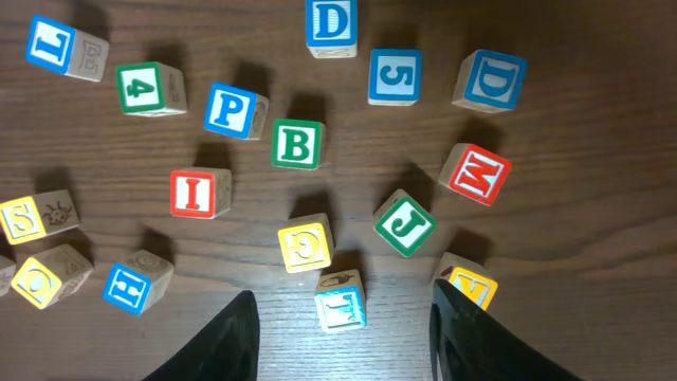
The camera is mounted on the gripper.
Quick one: lateral offset from the jaws to the yellow-faced cube at (307,239)? [centimetres]
It comes to 1.9 cm left.

Work out where to send the fingers, relative to themselves, to reach the green-edged cube at (151,89). [centimetres]
11.8 cm left, 3.8 cm up and 15.2 cm forward to reach the green-edged cube at (151,89).

Work out how far the yellow-faced cube at (307,239) is from the camera's viewpoint. [centimetres]
Estimated at 22.3 cm.

